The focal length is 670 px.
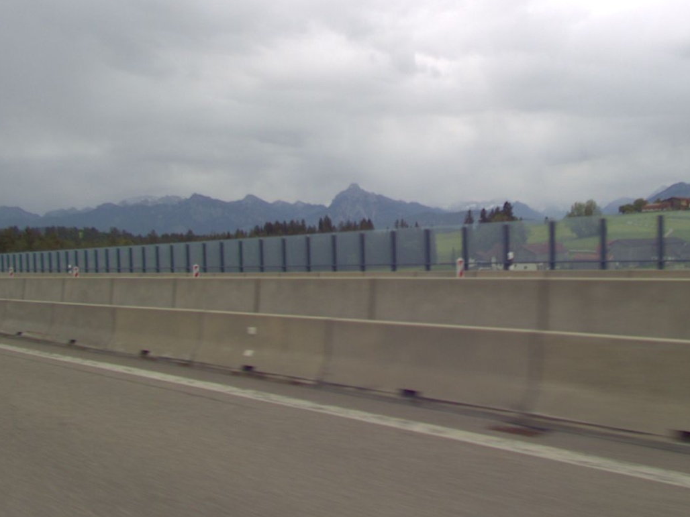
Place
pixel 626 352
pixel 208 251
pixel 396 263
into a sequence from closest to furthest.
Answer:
1. pixel 626 352
2. pixel 396 263
3. pixel 208 251

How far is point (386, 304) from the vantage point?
9979mm

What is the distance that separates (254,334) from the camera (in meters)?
9.54

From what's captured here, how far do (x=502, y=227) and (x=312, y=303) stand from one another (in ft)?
50.3

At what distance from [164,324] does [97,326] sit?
2547 mm

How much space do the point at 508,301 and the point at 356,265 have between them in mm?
23034

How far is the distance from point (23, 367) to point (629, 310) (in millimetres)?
9178

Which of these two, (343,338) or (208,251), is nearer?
(343,338)

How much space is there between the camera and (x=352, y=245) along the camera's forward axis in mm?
31600

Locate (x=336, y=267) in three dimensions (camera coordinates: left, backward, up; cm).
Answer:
(33, -3215, -43)

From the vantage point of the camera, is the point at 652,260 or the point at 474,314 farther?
the point at 652,260

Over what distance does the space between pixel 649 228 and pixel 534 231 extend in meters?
4.34

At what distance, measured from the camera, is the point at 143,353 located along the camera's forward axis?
11.8 meters

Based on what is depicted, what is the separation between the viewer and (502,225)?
25.0 m

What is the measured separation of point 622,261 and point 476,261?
5185mm

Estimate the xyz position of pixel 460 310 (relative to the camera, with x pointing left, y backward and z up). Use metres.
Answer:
(-1.58, -8.94, -0.68)

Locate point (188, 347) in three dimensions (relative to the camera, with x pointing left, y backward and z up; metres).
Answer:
(2.39, -10.71, -1.35)

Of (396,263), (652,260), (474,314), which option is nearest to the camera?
(474,314)

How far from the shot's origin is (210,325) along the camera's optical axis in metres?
10.4

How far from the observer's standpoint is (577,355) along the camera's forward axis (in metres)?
5.86

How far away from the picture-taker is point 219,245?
131ft

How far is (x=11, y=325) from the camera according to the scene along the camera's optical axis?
16.7m

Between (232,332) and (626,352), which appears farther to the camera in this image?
(232,332)
